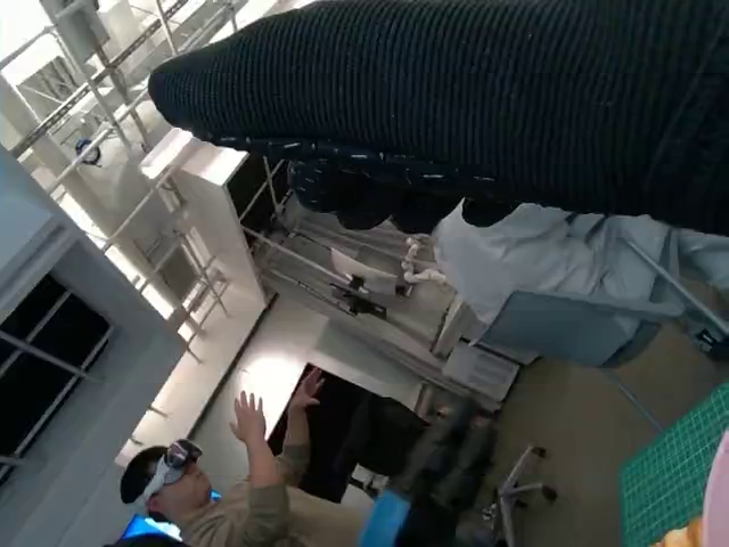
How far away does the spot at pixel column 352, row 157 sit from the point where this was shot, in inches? 2.9 in.
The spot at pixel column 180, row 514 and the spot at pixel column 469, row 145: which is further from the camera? The spot at pixel column 180, row 514.
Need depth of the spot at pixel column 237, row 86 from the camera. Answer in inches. 2.9 in.
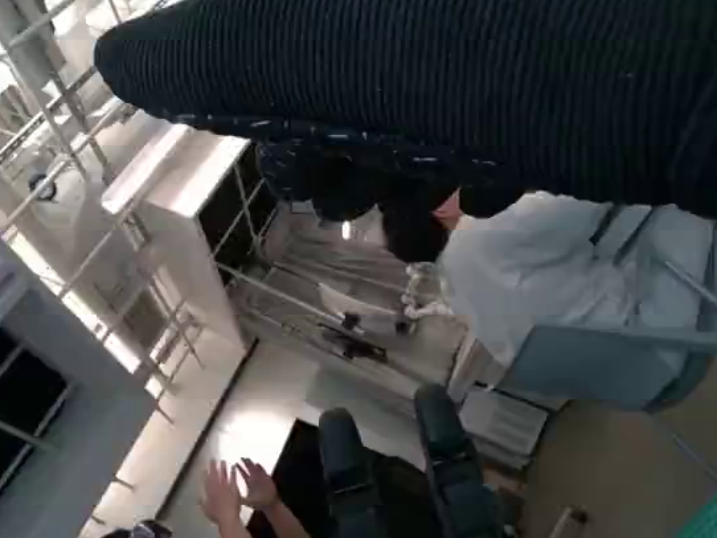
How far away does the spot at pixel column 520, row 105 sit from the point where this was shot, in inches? 2.8 in.
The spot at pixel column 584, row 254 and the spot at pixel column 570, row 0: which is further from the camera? The spot at pixel column 584, row 254.
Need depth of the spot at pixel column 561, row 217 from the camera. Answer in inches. 37.6 in.
